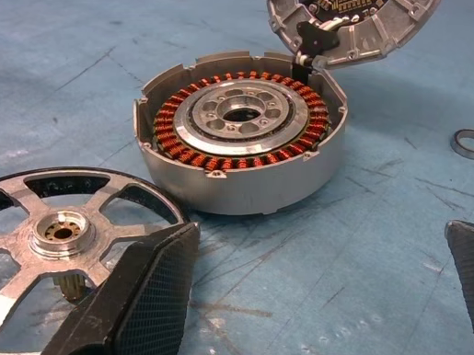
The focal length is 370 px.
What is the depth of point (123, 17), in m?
0.337
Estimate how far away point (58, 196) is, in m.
0.168
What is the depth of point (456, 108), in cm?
23.8
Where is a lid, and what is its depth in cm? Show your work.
Location: (338, 19)
Edge pixels: (270, 20), (426, 20)
Apparent size = 426 − 270 = 156 px
Physical size ≈ 8.2 cm
Distance from the camera = focal length × physical size ÷ apparent size = 370 × 8.2 ÷ 156 = 19.4 cm
